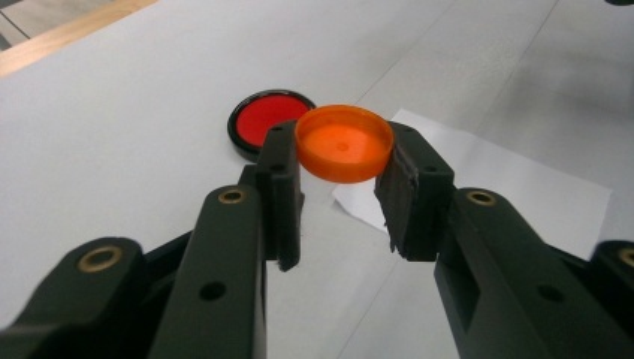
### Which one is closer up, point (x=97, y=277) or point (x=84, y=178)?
Point (x=97, y=277)

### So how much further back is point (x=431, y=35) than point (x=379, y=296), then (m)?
0.150 m

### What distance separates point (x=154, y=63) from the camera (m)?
0.311 m

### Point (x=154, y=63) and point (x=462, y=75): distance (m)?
0.287 m

